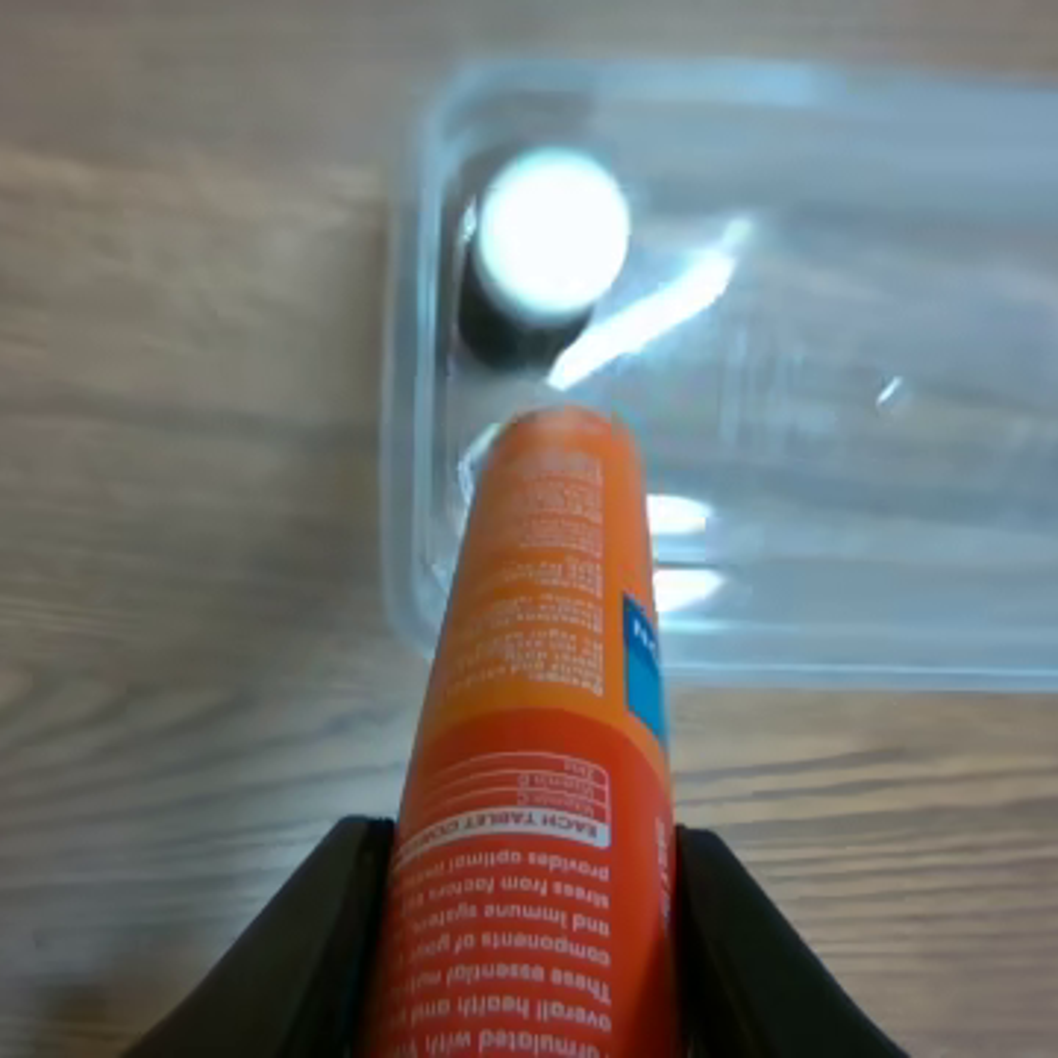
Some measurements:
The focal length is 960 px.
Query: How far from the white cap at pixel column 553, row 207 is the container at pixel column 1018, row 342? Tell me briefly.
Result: My estimate is 20.4 centimeters.
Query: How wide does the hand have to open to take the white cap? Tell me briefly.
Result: I'd put it at 2.9 centimeters.
